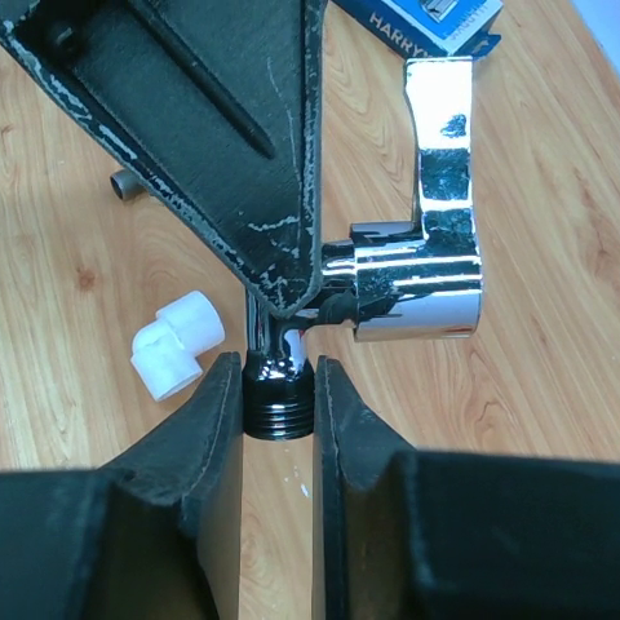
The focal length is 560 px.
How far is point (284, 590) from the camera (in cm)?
6.4
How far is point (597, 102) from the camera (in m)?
0.574
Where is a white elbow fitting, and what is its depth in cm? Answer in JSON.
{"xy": [185, 332], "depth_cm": 33.5}
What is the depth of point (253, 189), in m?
0.119
